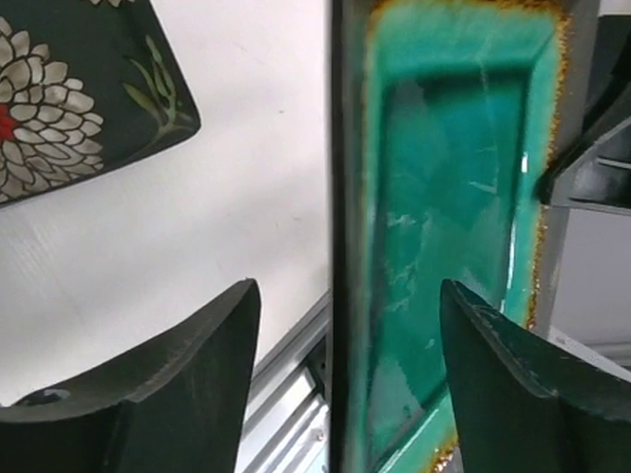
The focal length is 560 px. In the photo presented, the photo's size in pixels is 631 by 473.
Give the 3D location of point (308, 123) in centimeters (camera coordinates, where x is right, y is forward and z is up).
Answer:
(-0.7, 60.2, 12.2)

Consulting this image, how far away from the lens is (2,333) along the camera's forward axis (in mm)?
347

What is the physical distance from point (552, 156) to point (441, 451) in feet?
0.45

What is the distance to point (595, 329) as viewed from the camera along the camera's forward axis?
0.80 m

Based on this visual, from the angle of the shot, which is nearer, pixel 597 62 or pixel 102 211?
pixel 597 62

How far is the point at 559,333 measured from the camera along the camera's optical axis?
82.1cm

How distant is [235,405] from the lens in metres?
0.12

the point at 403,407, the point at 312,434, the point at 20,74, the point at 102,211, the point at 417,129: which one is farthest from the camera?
the point at 312,434

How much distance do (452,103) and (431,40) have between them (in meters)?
0.03

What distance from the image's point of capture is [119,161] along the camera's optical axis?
0.39 metres

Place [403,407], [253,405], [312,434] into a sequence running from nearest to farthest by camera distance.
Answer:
[403,407]
[253,405]
[312,434]

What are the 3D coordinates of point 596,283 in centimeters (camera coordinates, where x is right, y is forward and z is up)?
(40.4, 76.9, -6.7)

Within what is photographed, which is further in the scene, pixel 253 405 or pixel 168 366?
pixel 253 405

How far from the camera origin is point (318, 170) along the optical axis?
23.69 inches

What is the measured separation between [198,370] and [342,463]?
6.9cm

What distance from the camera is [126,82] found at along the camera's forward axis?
418 mm

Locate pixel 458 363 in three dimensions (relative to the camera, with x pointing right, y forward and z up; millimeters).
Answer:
(31, 121, -28)

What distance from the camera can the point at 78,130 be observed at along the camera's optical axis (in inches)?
15.12

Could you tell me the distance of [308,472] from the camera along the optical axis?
1.674 feet

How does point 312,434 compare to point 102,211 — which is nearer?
point 102,211

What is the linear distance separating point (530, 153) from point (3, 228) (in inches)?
12.41

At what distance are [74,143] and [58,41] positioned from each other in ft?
0.24
